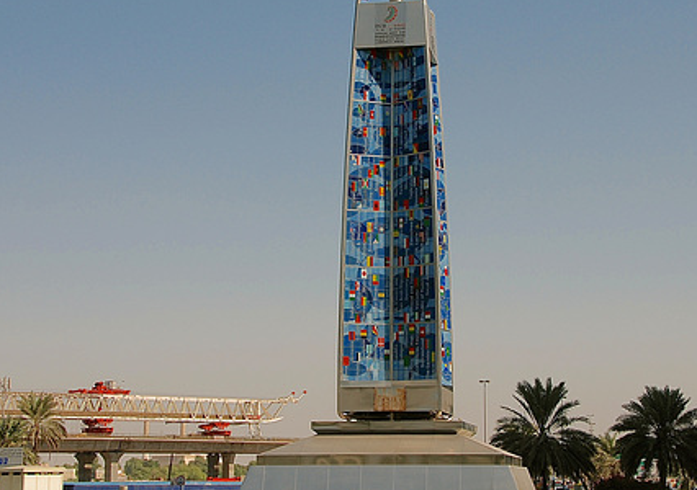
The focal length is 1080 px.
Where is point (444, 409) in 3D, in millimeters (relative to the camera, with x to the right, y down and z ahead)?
(4577, 7842, 52115)

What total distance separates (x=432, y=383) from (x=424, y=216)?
8202 mm

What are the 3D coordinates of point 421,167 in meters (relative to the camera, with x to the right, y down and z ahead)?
(3.66, -3.90, 54.32)

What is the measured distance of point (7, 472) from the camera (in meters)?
63.2

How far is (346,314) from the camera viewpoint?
176ft

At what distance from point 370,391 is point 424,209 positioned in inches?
366

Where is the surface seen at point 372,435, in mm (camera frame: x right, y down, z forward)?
(1101, 8783, 50438)

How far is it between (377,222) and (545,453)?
2257 centimetres

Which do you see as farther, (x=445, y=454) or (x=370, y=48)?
(x=370, y=48)

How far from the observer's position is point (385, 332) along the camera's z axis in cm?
5354

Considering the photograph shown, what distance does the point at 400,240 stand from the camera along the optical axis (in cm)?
5417

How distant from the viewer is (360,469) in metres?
47.7

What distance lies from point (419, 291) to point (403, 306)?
1106 mm

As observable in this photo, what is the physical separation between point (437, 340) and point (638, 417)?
18.8 m

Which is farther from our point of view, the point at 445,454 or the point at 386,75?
the point at 386,75

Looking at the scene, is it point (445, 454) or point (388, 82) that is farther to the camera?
point (388, 82)

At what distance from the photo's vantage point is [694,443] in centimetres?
6335

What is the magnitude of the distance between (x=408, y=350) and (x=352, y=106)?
1266cm

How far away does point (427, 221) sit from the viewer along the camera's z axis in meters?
53.6

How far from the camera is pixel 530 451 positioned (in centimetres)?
6857

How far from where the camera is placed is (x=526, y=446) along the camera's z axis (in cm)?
6881
